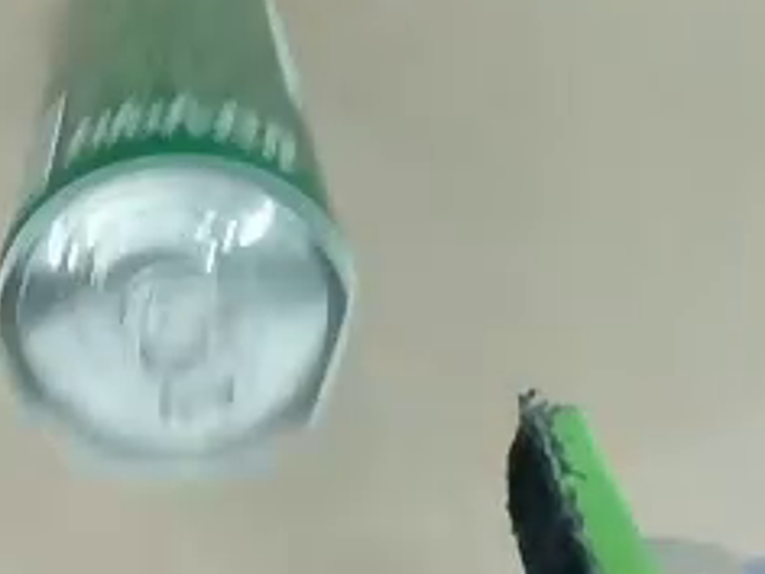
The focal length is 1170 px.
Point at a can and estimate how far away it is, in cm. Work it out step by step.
Pixel: (160, 212)
Edge pixels: (38, 166), (340, 241)
Size in pixels = sqrt((340 - 38)^2 + (241 - 166)^2) = 311 px
Physical size ≈ 4.4 cm
Distance = focal length * physical size / size in pixels = 1170 * 4.4 / 311 = 16.6 cm
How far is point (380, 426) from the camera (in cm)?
33.7
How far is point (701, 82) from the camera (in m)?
0.295
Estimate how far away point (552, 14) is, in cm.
28.5
